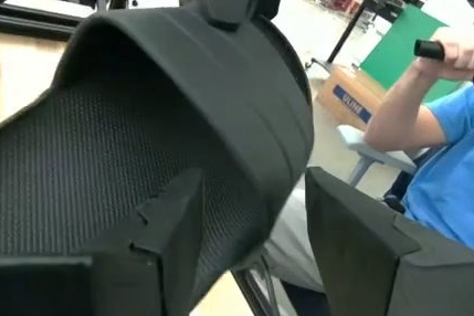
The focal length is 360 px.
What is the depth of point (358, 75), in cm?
337.2
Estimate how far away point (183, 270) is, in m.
0.073
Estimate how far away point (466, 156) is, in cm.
77.0
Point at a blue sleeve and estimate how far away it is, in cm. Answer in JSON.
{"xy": [457, 112], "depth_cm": 78.5}
